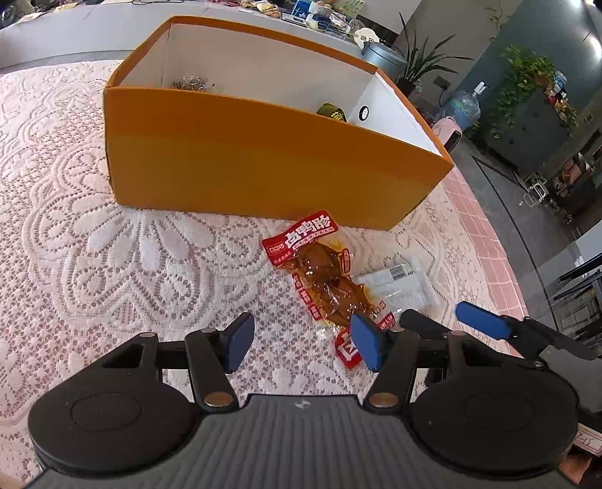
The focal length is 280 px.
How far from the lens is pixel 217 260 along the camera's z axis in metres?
0.217

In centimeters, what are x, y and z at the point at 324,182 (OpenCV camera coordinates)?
(1.9, -5.6, 22.4)

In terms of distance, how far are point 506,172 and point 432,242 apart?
117.38 inches

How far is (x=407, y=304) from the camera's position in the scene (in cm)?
25.1

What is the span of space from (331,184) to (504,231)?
1.788m

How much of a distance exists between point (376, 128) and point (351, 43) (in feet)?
4.669

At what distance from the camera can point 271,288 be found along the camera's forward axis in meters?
0.223

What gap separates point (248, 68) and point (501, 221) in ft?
6.107

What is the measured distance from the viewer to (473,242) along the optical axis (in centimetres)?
39.7

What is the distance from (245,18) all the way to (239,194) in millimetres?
1464

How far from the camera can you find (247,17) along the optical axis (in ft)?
3.499

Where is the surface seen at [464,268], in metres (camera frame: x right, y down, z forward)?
(0.225, 0.024, 0.344)

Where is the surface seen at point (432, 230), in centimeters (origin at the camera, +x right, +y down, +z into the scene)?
(17.9, -2.9, 35.7)

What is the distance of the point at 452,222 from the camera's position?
396 millimetres

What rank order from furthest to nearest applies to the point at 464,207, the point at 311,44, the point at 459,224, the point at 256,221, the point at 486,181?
1. the point at 486,181
2. the point at 464,207
3. the point at 459,224
4. the point at 311,44
5. the point at 256,221

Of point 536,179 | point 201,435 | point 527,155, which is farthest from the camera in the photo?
point 536,179

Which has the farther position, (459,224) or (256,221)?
(459,224)

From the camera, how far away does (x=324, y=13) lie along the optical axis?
1187 mm

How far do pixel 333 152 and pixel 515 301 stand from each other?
1.327 ft

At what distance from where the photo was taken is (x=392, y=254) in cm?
29.9

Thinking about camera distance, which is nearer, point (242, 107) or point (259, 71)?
point (242, 107)

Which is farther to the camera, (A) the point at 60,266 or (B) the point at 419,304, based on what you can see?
(B) the point at 419,304

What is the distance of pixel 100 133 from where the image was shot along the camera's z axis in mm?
231
